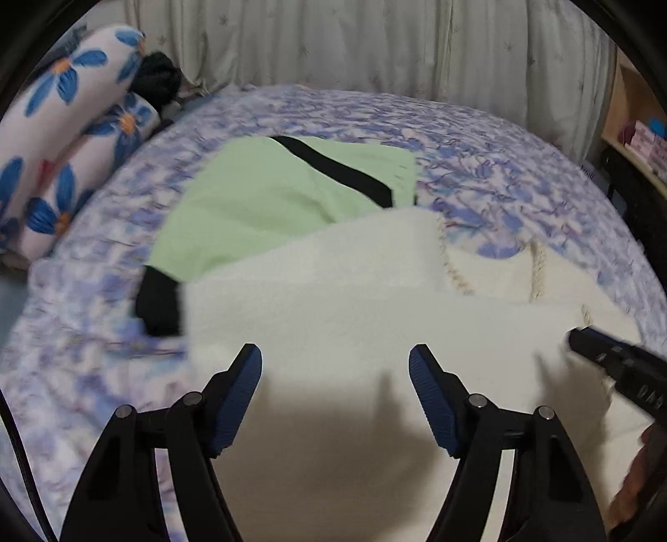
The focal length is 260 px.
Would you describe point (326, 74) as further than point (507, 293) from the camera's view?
Yes

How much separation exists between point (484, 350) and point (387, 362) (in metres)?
0.092

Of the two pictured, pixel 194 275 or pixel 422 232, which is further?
pixel 422 232

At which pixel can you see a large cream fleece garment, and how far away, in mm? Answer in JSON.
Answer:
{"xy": [333, 300], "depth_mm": 188}

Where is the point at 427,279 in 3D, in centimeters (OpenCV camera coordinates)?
(8.0, -0.3, 20.5)

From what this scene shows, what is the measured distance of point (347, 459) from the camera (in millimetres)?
129

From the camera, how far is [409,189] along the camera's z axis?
0.265 m

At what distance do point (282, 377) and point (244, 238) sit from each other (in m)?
0.136

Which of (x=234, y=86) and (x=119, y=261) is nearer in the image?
(x=119, y=261)

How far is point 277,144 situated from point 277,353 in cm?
30.1

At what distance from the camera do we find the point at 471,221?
0.990ft

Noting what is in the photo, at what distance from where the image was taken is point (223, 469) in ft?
0.385

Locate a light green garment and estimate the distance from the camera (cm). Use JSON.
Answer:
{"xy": [271, 200], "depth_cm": 25.3}

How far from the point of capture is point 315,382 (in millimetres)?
155

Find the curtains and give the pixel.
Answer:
[375, 45]

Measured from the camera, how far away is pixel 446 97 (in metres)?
0.843

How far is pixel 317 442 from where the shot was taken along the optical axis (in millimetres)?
134

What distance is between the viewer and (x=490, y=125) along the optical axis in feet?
2.128

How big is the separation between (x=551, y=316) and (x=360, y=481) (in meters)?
0.257

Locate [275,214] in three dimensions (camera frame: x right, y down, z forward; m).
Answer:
(-0.056, -0.068, 0.246)
